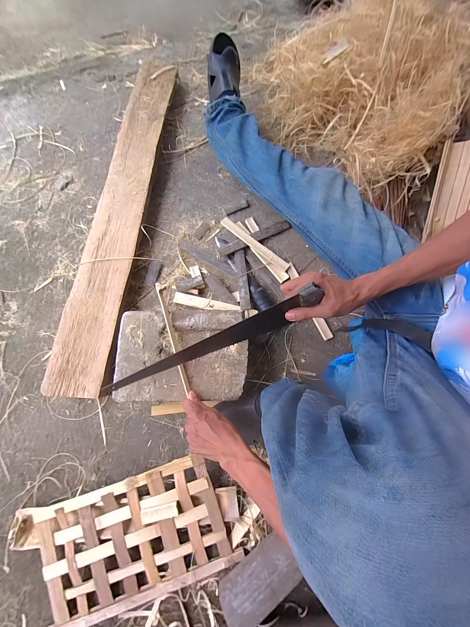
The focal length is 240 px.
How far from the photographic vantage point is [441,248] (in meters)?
0.33

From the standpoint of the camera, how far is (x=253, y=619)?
408 millimetres

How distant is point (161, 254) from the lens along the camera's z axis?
0.69m

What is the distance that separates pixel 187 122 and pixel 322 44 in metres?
0.45

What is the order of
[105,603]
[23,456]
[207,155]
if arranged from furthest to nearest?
1. [207,155]
2. [23,456]
3. [105,603]

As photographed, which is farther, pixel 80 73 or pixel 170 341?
pixel 80 73

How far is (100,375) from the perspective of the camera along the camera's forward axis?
550mm

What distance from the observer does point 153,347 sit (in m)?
0.52

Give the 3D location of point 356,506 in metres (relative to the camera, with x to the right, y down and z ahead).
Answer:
(0.062, 0.098, 0.122)

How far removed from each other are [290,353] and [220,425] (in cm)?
26.7

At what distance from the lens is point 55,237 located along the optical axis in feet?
2.29

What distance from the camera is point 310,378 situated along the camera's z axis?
59.2 cm

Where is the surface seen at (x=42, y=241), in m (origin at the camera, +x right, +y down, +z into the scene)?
(-0.558, -0.207, 0.694)

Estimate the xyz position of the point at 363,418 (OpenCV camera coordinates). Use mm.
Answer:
(92, 75, 172)

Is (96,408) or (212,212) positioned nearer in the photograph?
(96,408)

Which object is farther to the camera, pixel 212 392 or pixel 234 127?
pixel 234 127

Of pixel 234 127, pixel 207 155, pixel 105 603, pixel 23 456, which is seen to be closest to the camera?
pixel 105 603

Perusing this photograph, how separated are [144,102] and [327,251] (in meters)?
0.77

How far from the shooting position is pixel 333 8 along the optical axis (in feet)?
2.54

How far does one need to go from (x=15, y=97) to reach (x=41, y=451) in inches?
44.68

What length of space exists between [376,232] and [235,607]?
2.351 ft

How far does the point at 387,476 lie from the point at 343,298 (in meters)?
0.28

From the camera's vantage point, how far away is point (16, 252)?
683 mm
